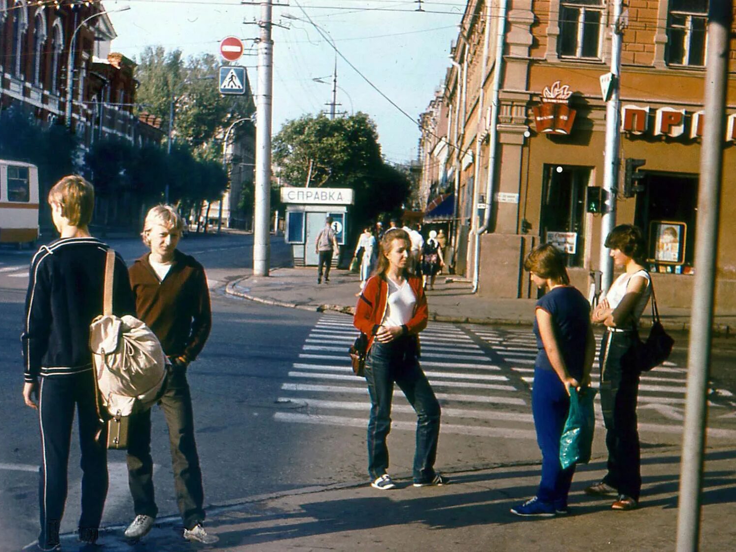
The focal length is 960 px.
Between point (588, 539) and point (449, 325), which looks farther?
point (449, 325)

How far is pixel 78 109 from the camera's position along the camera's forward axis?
5665 centimetres

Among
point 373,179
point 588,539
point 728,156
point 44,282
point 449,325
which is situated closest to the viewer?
point 44,282

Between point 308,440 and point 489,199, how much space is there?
52.9ft

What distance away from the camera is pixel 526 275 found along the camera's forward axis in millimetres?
23008

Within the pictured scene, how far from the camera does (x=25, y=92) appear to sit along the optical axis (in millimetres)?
47775

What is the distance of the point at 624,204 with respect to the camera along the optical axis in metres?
22.7

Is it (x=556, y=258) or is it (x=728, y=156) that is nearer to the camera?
(x=556, y=258)

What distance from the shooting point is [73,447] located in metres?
6.95

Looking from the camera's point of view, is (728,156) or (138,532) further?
(728,156)

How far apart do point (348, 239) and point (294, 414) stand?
90.4 feet

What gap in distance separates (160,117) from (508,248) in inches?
2447

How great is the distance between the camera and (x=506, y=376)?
11101 millimetres

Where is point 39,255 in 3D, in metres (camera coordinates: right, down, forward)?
(-1.52, -0.09, 4.47)

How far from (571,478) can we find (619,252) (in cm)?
144

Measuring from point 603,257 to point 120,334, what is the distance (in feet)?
52.1

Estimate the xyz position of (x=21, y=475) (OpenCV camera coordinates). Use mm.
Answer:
(-2170, 1251, 6062)

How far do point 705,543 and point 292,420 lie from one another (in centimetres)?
382

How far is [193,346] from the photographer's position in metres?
5.02

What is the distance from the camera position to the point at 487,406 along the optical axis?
9.15 metres

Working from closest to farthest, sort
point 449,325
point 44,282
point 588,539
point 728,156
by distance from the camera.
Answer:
point 44,282 → point 588,539 → point 449,325 → point 728,156

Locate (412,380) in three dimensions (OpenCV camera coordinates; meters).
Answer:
(0.29, 0.67, 6.17)

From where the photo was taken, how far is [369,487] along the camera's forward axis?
20.2 ft
